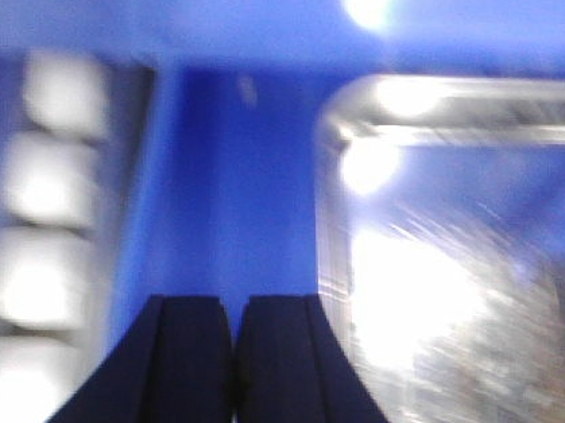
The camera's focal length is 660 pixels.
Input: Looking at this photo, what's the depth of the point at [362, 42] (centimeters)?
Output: 23.7 centimeters
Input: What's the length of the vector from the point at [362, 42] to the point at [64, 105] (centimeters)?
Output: 11.6 centimeters
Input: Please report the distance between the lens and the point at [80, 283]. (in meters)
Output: 0.223 meters
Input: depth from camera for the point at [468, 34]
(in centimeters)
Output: 22.7 centimeters
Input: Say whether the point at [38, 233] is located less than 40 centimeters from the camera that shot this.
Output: yes
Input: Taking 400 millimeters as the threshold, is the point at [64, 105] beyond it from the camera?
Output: no
